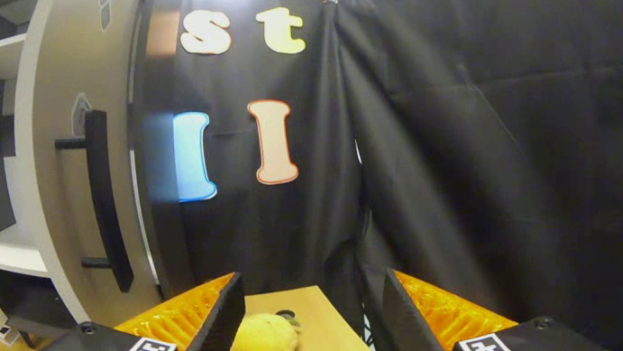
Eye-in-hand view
- how far is it point <361, 315> to point <199, 81>
A: 83.8 in B: 149.0 in C: 47.1 in
- C
- Need depth of point <199, 81> from the camera.
A: 32.8 in B: 17.4 in C: 62.1 in D: 9.2 in
- A
- Does point <361, 315> sit beyond the 29 in mark from the camera?
A: Yes B: No
- A
- Is point <204, 211> more in the foreground than point <472, 4>?
A: Yes B: No
- B
- How far is point <323, 164> from me, looking through this camera?
A: 28.2 in B: 42.0 in
- B
